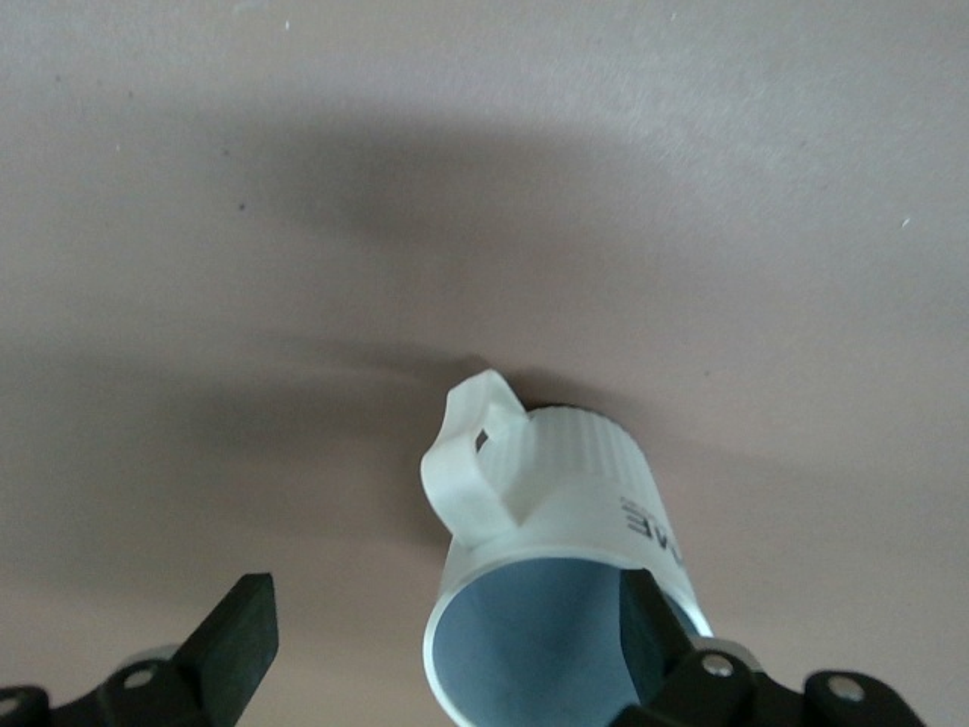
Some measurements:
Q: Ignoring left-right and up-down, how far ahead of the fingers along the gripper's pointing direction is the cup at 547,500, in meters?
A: 0.015 meters in the pointing direction.
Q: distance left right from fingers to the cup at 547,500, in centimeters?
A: For the cup at 547,500: 2.9 centimeters to the right.
